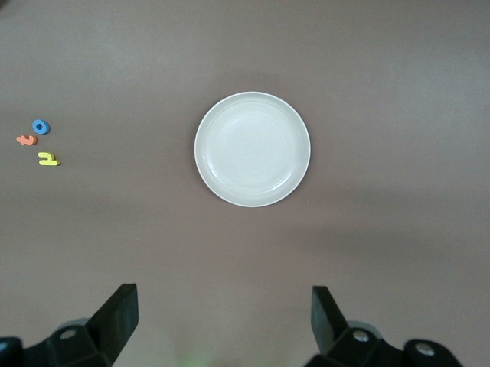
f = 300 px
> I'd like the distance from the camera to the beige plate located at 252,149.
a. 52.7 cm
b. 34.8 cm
a
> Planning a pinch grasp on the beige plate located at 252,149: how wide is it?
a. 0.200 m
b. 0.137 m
a
